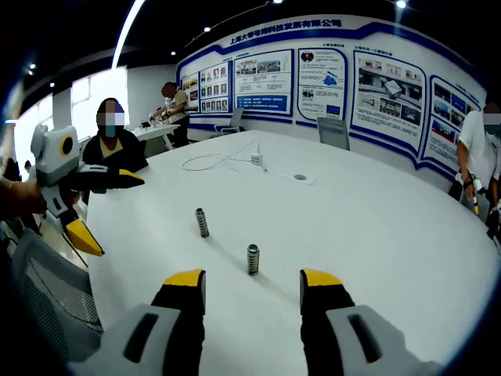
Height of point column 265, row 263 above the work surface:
0.0 inches
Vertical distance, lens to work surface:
8.5 inches
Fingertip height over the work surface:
3.8 inches
